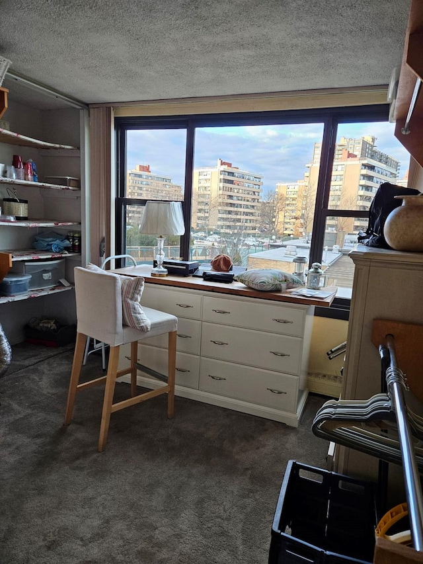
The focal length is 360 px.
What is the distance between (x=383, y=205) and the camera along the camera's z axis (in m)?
1.71

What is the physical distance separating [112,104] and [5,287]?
1.89 meters

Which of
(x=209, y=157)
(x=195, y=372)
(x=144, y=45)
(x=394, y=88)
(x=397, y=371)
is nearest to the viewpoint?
(x=397, y=371)

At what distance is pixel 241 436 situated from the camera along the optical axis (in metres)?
2.33

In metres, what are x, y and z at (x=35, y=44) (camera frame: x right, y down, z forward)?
(-1.07, -1.43, 2.20)

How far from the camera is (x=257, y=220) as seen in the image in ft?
10.4

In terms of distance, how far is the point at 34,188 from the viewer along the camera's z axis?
379 centimetres

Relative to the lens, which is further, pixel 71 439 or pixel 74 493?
pixel 71 439

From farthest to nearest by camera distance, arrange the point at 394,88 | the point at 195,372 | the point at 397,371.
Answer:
the point at 195,372, the point at 394,88, the point at 397,371

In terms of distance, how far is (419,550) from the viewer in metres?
0.47

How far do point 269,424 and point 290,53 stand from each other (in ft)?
7.65

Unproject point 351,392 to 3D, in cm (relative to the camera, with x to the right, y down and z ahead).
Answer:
(53, 42, 138)

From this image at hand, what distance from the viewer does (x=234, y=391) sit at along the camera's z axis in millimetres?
2623

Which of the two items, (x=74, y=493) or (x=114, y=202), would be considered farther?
(x=114, y=202)

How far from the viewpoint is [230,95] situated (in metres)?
2.95

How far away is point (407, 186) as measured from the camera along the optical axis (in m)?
2.57

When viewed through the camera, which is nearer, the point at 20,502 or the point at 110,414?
the point at 20,502

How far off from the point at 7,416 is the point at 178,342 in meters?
1.23

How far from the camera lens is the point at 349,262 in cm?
291

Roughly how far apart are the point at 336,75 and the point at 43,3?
176cm

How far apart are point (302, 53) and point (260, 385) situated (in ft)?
6.88

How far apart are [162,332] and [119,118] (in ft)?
7.51

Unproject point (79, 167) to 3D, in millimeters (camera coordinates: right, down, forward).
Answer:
(-1351, -1172, 3727)
